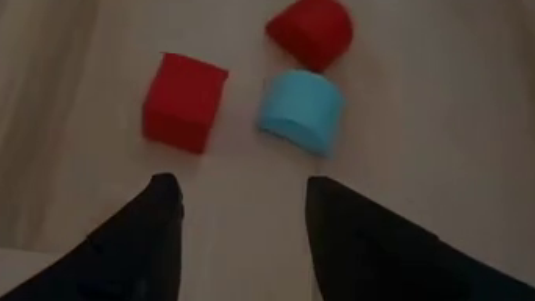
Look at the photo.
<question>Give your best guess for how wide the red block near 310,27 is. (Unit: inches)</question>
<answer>1.5in.</answer>
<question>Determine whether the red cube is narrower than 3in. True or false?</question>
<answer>True.</answer>
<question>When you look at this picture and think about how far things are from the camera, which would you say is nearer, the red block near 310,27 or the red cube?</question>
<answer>The red cube.</answer>
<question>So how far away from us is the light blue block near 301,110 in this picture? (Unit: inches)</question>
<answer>9.2in.</answer>
